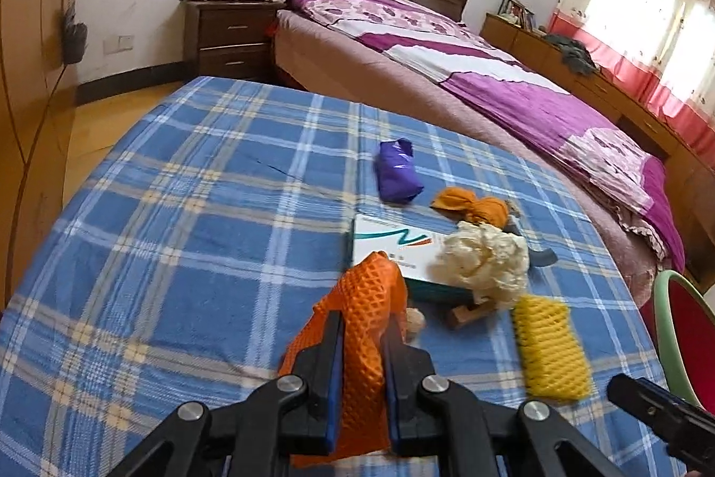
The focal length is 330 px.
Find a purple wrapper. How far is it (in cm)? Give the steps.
Pixel: (398, 184)
Opposite edges: (377, 175), (414, 168)
Span in the image = sqrt((414 - 377)^2 + (175 - 168)^2) = 38 px
Actual span ≈ 3.4 cm
Depth = focal length * actual span / span in the image = 330 * 3.4 / 38 = 29.5 cm
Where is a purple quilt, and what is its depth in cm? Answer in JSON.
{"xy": [546, 117], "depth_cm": 80.8}
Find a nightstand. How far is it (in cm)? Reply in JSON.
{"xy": [227, 42], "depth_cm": 126.4}
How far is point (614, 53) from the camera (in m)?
2.141
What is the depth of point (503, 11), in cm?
270.4
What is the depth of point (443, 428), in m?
0.066
